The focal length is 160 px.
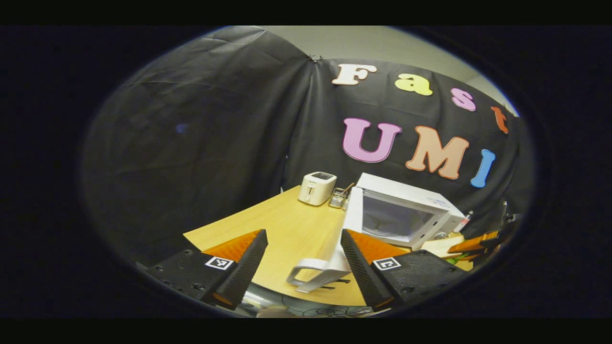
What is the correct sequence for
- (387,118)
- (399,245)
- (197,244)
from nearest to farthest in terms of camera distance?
1. (197,244)
2. (399,245)
3. (387,118)

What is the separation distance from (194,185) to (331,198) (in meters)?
0.622

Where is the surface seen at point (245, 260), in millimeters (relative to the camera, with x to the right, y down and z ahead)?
(-40, 64, 80)

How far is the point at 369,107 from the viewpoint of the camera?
0.698m

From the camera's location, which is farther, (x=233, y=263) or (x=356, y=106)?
(x=356, y=106)

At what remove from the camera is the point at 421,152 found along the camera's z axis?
0.608 metres

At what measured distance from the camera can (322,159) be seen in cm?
86.2

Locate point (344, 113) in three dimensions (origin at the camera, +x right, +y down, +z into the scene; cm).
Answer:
(21.0, -38.2, 76.6)

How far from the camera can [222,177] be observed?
573 mm

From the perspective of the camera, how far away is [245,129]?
0.598m

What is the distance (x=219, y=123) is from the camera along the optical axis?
47.9cm

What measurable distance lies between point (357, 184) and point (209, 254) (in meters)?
0.436

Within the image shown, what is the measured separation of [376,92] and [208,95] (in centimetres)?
80.2

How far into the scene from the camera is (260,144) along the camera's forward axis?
2.323ft

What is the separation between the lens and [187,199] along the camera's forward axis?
443 mm

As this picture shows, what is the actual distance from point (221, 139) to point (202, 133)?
8.8cm

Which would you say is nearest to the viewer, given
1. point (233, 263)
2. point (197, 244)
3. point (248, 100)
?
point (233, 263)

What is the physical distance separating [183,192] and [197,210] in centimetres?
11.7

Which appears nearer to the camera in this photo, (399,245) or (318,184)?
(399,245)

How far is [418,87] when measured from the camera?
54.0 centimetres

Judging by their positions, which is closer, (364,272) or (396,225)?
(364,272)

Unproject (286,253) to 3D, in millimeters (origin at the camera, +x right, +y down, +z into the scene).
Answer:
(-56, 254, 373)

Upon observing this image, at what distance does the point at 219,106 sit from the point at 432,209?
812 mm
